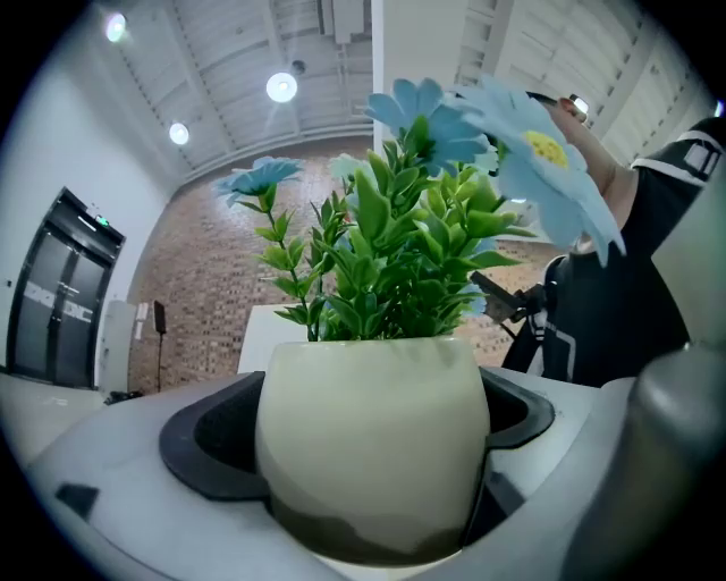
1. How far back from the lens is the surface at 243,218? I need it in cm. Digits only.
214.0
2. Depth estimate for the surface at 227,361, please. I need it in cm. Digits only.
142.8
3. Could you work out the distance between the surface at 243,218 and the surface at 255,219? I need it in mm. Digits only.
268
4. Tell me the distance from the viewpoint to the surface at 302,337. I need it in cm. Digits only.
144.7
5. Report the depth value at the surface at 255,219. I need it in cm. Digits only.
211.1
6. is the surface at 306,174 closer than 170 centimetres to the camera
no
